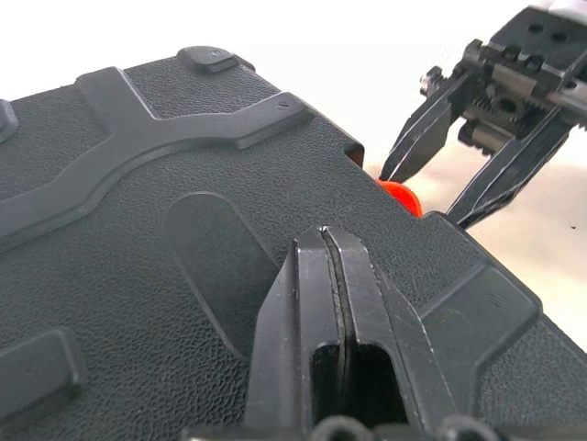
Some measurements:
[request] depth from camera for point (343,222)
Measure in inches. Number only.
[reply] 4.9
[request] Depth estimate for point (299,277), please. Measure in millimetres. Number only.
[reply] 70
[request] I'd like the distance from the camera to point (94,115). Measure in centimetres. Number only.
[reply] 15.9
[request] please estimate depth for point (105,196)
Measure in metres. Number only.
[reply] 0.129
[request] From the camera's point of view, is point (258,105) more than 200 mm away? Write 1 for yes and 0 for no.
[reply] 0
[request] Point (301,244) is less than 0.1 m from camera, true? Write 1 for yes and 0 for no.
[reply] 1
